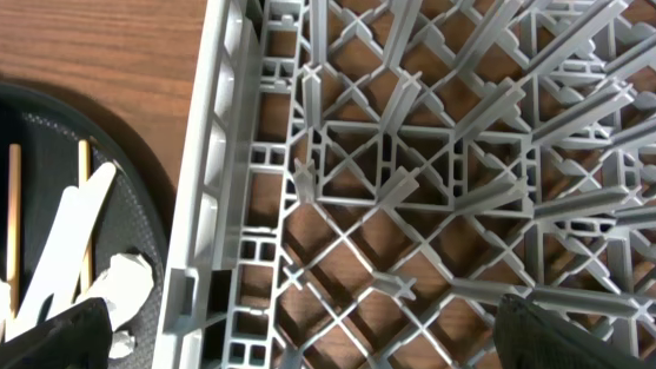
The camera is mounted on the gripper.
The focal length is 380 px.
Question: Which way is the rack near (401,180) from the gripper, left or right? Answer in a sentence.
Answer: With the gripper as reference, the rack near (401,180) sits to the right.

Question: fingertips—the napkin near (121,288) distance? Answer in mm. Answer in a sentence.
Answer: The napkin near (121,288) is located 210 millimeters from the end effector's fingertips.

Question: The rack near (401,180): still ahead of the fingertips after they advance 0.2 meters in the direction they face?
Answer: no

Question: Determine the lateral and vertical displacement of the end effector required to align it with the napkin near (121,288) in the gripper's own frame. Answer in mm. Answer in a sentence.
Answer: In the gripper frame, pointing the fingers straight at the napkin near (121,288) calls for a shift of 124 millimeters to the left and 99 millimeters down.

